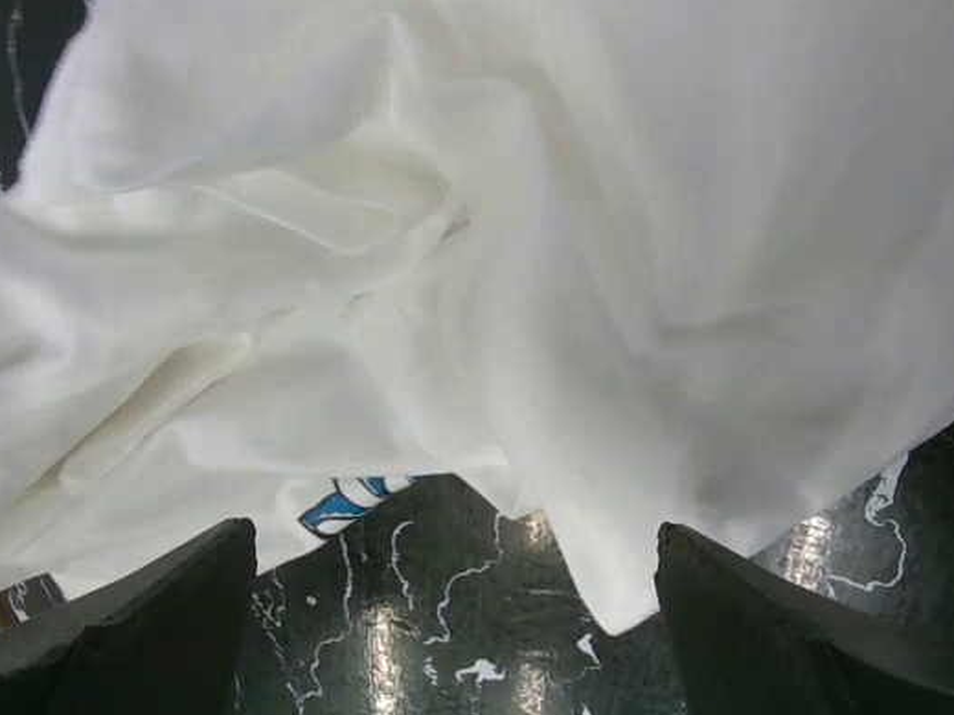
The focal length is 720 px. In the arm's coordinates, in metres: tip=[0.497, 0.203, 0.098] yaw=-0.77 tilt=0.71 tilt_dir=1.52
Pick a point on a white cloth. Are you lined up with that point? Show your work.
White cloth: at (633, 261)
Where the gripper would land if lowered straight down: (544, 460)
Error right in the image ~ 0.015 m
Error up in the image ~ 0.051 m
Image right, in the arm's axes = (cos(yaw), sin(yaw)) = (cos(-0.77), sin(-0.77)) = (0.718, -0.696)
Image up, in the arm's axes = (-sin(yaw), cos(yaw)) = (0.696, 0.718)
Move = error right * image right + error up * image up = 0.015 * (0.718, -0.696) + 0.051 * (0.696, 0.718) = (0.046, 0.026) m
New position = tip + move = (0.497, 0.203) + (0.046, 0.026) = (0.543, 0.229) m
Length of the move = sqrt(0.046**2 + 0.026**2) = 0.053 m
Lined up (within 0.02 m)? 0.053 >= 0.02, so no
